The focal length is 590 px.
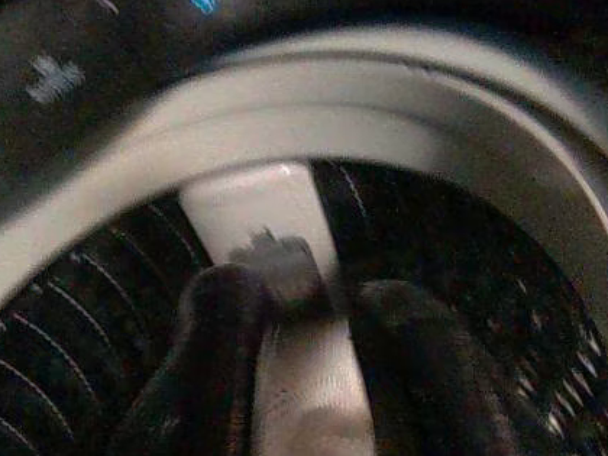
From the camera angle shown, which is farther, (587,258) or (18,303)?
(18,303)

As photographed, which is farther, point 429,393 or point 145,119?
point 145,119

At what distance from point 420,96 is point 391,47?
2.9 centimetres

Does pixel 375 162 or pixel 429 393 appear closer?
pixel 429 393

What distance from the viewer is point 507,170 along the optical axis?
28.6cm

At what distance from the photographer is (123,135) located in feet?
1.053

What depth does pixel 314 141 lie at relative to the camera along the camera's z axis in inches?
13.05

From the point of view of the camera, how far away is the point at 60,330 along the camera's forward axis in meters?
0.401

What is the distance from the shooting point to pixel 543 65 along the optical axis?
27.2cm

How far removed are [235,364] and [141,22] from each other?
9.25 inches

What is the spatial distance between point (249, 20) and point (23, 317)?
25.0cm

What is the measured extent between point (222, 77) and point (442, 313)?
10.35 inches

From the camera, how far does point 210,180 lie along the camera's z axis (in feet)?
1.193

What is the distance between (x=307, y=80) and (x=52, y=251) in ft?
0.637

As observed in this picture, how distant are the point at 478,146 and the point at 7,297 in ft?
0.985

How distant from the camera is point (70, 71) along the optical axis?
25.7cm

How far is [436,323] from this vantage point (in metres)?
0.076

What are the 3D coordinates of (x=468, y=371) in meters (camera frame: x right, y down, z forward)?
(0.018, 0.016, 0.068)

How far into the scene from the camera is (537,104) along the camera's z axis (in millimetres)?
274

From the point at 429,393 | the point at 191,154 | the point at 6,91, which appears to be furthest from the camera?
the point at 191,154

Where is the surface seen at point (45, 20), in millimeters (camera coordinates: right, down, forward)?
(-106, -85, 236)

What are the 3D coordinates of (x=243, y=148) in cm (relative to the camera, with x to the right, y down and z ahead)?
(-3.6, -4.7, 34.8)

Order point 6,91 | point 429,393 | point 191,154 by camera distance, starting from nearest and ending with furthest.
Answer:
1. point 429,393
2. point 6,91
3. point 191,154
